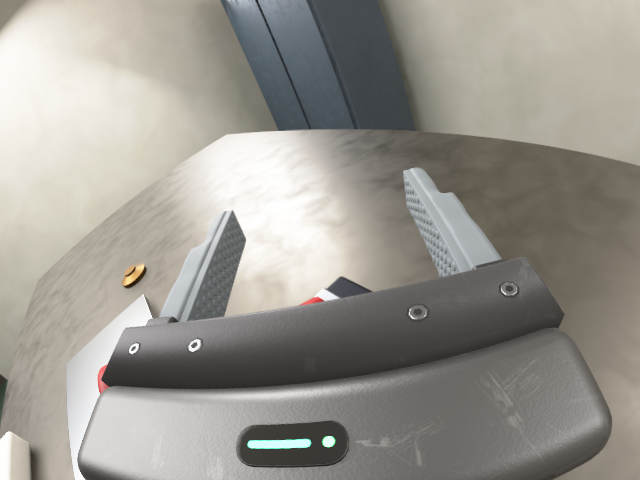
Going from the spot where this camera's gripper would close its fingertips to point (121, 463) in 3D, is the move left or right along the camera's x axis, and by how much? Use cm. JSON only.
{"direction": "left", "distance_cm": 4.0}

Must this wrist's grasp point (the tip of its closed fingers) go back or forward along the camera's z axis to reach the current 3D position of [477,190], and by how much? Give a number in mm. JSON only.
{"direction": "forward", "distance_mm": 183}

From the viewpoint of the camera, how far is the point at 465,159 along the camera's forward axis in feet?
1.305

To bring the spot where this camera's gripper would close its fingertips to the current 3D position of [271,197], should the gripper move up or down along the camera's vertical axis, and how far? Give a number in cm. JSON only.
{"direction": "up", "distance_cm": 5.6}

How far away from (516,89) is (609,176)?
5.216 ft

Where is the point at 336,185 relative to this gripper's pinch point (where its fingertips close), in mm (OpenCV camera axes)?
(25, -67, 314)

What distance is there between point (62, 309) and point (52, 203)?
6.360 feet

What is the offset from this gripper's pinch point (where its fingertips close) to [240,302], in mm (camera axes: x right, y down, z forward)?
(-89, 86, 179)

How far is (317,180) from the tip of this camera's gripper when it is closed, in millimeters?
362

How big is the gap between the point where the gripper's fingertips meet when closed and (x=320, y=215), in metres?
0.262

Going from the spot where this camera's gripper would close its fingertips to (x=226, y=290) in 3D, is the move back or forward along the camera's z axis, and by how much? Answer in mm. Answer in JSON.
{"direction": "back", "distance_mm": 26}

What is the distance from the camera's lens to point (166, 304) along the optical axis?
3.97 inches

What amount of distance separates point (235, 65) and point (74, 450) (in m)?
2.852

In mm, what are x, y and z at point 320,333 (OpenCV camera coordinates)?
(0, 19, 61)

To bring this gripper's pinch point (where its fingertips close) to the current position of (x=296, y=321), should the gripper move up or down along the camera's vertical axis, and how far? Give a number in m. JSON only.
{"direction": "down", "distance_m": 0.034}

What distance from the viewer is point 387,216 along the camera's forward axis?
14.11 inches

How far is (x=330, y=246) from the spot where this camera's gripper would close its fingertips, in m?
0.203

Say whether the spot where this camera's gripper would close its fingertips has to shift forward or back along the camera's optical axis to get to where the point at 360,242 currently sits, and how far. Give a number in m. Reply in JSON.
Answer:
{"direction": "forward", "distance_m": 0.187}

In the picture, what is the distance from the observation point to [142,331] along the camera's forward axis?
73 mm

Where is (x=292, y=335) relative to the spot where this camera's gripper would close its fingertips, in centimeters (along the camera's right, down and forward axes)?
(-0.6, 3.7, -9.0)
